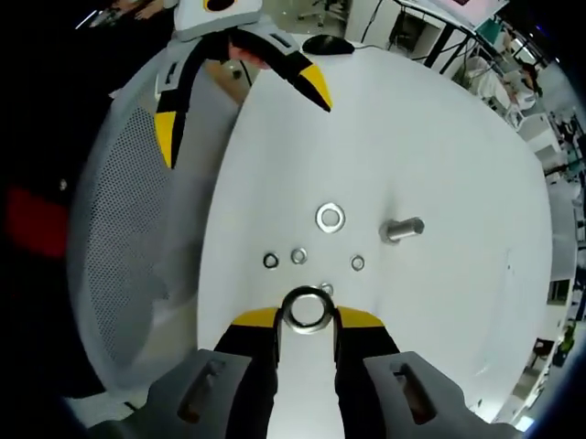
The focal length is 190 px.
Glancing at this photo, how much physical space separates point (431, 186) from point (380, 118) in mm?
133

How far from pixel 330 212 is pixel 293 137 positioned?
11.6 centimetres

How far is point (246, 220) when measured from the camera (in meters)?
0.233

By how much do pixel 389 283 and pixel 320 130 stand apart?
8.97 inches

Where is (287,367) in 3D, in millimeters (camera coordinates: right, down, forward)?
(-17, 192, 206)

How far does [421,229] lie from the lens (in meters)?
0.166

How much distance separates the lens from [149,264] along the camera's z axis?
0.595 ft

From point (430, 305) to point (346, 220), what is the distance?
18.4cm

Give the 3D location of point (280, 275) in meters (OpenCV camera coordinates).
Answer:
(-0.022, 0.062, 0.224)

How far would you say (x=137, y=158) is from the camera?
0.446ft

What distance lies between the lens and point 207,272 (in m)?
0.224

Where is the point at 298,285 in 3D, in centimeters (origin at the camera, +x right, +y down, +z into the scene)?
(-0.1, 7.4, 22.2)

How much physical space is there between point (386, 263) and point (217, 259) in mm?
214

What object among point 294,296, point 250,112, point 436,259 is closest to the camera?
point 294,296

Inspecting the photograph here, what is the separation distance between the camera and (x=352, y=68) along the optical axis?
0.911ft

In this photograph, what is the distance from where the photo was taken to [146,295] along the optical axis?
0.566 ft

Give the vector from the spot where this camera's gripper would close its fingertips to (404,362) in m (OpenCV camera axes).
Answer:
(0.032, -0.013, -0.079)

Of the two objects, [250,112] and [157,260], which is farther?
[250,112]

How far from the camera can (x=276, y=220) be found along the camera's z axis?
23.3 centimetres

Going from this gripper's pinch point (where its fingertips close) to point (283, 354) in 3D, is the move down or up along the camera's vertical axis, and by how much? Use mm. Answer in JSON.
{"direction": "down", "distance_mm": 108}

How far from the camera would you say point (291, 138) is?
0.250 m

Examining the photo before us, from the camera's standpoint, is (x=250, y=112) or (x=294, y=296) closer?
(x=294, y=296)

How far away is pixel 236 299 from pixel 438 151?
1.259 feet

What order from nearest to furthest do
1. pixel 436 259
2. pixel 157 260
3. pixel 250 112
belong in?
pixel 157 260
pixel 436 259
pixel 250 112

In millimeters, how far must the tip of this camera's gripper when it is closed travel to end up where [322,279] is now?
101

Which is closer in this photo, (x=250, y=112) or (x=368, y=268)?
(x=368, y=268)

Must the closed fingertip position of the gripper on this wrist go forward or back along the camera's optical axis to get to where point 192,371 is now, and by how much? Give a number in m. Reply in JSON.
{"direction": "back", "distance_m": 0.083}
